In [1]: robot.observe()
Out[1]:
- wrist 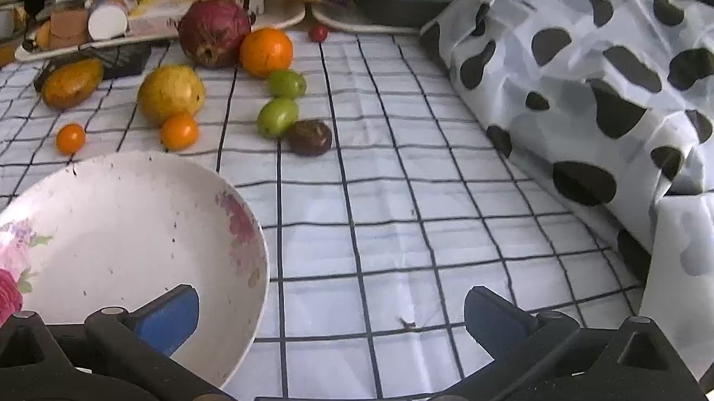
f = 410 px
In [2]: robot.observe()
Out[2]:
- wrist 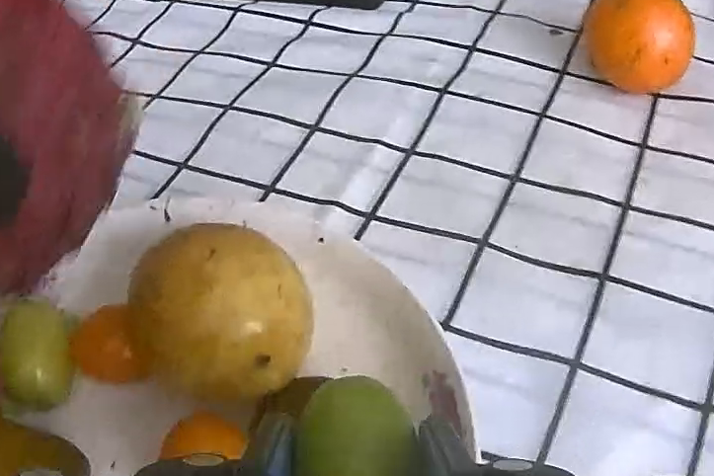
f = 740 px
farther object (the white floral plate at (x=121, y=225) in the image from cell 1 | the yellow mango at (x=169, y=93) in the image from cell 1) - The yellow mango
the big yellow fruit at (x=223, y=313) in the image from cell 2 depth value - 20.0 cm
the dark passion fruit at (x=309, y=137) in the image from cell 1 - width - 3.8 cm
